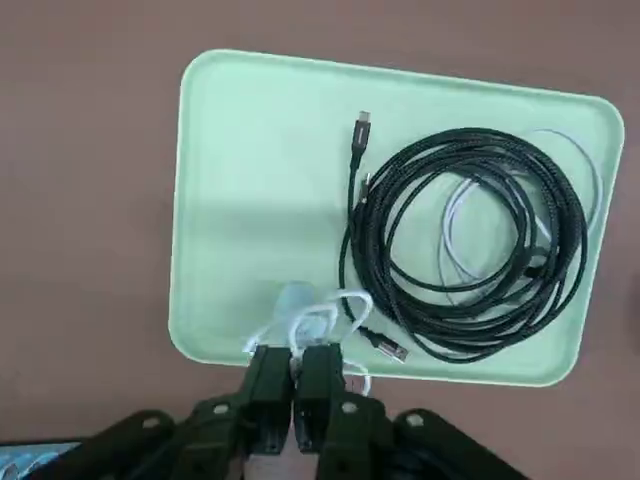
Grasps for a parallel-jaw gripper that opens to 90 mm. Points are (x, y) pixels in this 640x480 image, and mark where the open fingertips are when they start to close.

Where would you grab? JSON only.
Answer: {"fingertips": [[495, 240], [591, 219]]}

